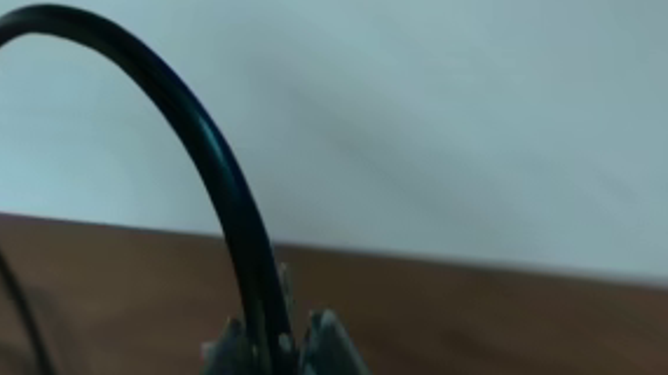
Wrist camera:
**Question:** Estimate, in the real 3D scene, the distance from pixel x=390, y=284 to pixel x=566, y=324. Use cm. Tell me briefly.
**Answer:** Just about 16.4 centimeters.

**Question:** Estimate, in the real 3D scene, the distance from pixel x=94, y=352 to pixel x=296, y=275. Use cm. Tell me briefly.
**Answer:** Just about 18.8 centimeters.

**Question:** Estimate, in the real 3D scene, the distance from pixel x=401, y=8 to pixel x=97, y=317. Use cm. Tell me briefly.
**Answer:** Just about 35.6 centimeters.

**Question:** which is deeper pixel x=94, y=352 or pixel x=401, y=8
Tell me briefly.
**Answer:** It would be pixel x=94, y=352.

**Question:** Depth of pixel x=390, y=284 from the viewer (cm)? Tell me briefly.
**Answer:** Looks like 71.1 centimeters.

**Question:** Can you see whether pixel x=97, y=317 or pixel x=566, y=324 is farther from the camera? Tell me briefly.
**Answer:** It's pixel x=566, y=324.

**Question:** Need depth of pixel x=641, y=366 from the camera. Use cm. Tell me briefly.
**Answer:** 71.5 centimeters.

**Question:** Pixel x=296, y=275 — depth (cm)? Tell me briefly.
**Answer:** I'd say 69.7 centimeters.

